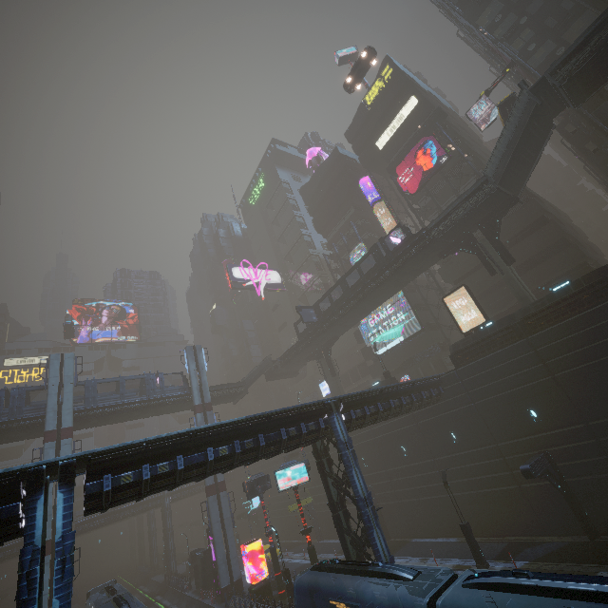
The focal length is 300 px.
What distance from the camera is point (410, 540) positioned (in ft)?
93.4

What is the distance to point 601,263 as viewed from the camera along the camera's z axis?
3047 centimetres

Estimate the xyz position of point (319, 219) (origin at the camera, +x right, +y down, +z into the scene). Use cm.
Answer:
(297, -1591, 5753)

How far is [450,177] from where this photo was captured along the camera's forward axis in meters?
35.9

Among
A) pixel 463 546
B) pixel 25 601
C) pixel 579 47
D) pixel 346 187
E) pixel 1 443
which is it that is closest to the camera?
pixel 25 601

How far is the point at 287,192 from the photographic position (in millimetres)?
77062

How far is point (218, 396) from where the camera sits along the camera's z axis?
135 ft

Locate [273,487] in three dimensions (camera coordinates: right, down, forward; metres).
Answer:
(-4.99, 29.69, 49.09)

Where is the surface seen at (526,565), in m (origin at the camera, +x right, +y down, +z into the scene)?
(13.29, 15.62, 18.14)

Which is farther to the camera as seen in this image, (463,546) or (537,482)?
(463,546)

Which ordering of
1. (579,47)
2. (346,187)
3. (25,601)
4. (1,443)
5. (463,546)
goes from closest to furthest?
(25,601) < (579,47) < (463,546) < (1,443) < (346,187)

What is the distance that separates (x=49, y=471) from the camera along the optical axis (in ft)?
40.7

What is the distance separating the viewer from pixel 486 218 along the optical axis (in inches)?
1078

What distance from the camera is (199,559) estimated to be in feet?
117

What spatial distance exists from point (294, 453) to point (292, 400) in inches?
1359

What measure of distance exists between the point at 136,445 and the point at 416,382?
21445mm

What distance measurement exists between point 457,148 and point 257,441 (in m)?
37.7

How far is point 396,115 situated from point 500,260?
2942 cm

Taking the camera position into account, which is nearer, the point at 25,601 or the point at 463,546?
the point at 25,601

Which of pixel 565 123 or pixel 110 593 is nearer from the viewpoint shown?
pixel 110 593

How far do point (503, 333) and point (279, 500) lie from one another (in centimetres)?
4156

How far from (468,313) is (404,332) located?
29.2 feet

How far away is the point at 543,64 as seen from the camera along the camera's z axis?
2930 centimetres
